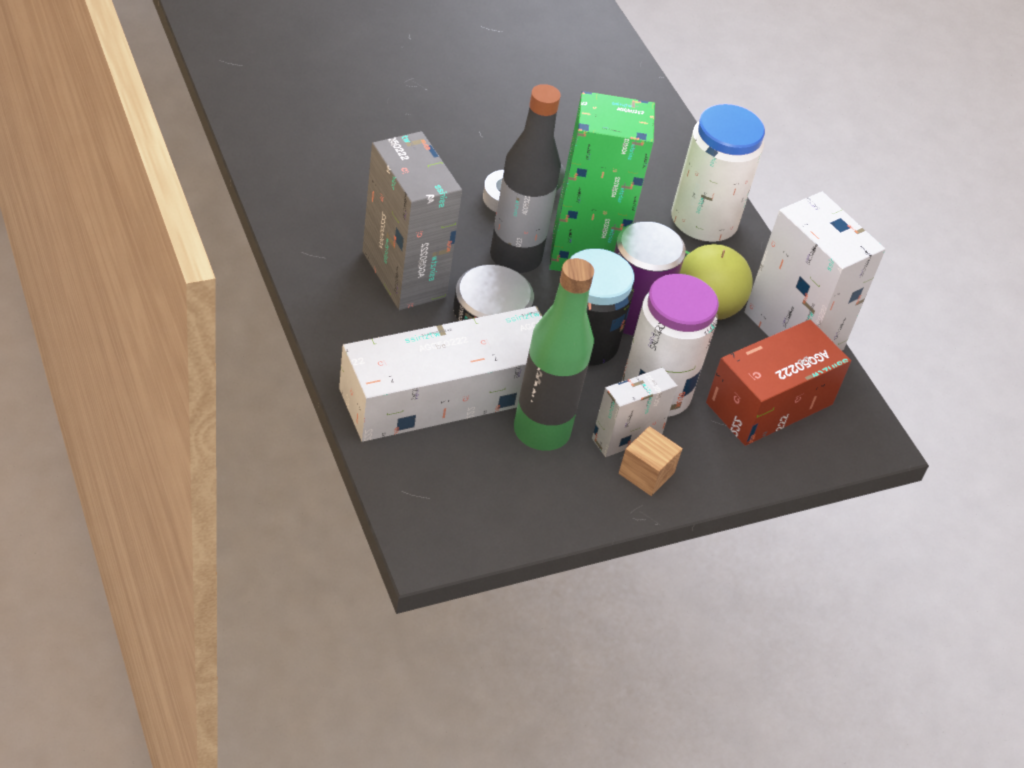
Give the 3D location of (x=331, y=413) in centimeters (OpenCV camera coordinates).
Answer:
(-18.4, 3.0, 166.5)

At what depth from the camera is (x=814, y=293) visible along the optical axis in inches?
68.06

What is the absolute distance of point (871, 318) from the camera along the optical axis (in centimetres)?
279.9

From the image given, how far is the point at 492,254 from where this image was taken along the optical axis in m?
1.841

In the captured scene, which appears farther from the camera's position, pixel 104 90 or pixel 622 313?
pixel 622 313

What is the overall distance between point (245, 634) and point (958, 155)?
1.704 meters

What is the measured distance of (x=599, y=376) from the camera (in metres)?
1.748

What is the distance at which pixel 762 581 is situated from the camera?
2.399 meters

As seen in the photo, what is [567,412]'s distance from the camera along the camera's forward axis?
1.633 meters

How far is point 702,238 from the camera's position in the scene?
1902 millimetres

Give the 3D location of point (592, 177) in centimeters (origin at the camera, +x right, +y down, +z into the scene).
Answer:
(8.6, -22.0, 174.0)

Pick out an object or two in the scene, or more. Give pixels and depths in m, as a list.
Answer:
- jar [718, 172]: 1.827 m

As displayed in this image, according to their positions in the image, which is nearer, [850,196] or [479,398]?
[479,398]

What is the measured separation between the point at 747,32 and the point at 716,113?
5.068ft

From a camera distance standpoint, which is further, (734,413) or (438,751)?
(438,751)

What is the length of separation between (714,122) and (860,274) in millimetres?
251

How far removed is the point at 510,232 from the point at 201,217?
1091 mm

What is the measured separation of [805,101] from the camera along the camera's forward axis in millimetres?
3178
